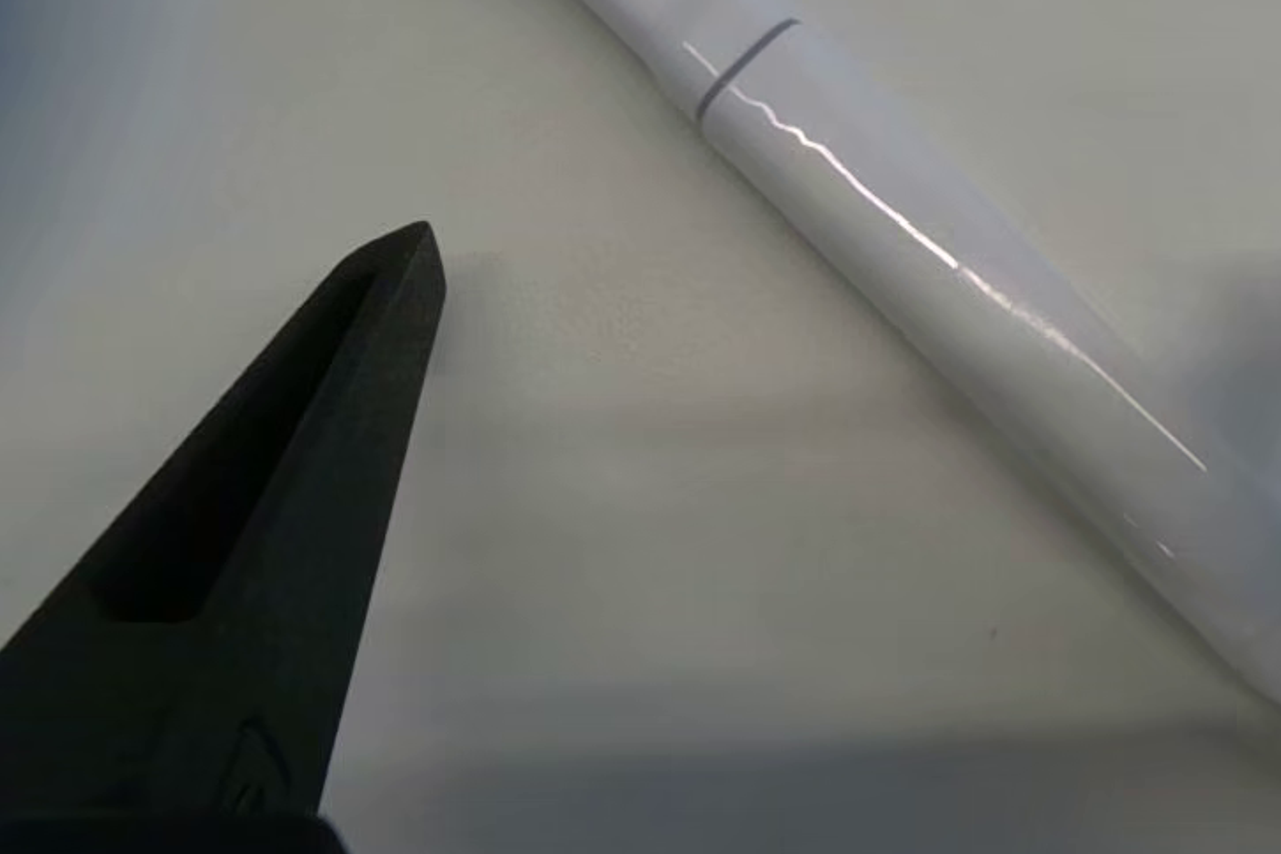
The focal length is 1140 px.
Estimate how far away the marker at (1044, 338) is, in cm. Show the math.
True span ≈ 1.6 cm
Edge pixels: (977, 405), (1084, 299)
Apparent span = √((1084 - 977)² + (405 - 299)²) = 151 px
Depth = focal length × true span / apparent span = 1140 × 1.6 / 151 = 12.1 cm
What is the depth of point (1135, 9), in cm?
13.5
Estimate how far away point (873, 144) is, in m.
0.120
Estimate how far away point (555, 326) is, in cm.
13.0
